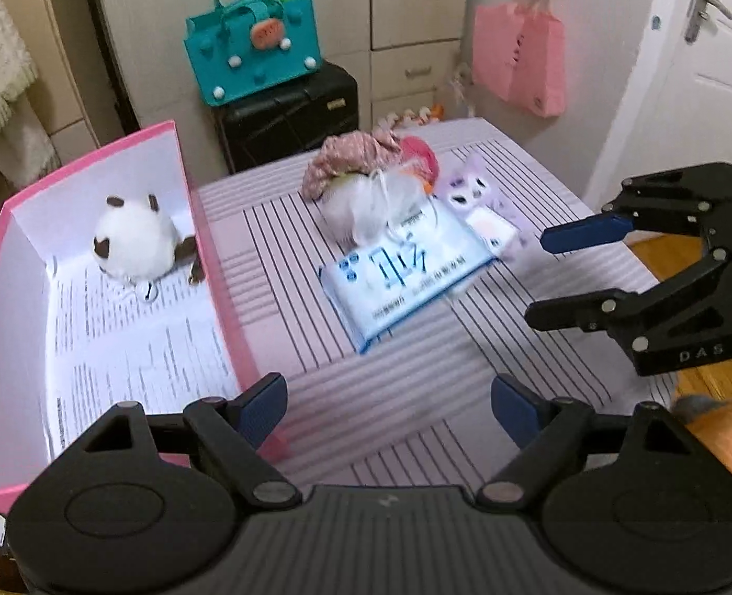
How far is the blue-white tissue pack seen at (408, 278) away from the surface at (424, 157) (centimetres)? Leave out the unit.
15.1

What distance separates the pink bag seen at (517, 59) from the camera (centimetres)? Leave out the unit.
81.6

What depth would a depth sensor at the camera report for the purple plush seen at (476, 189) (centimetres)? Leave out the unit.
33.7

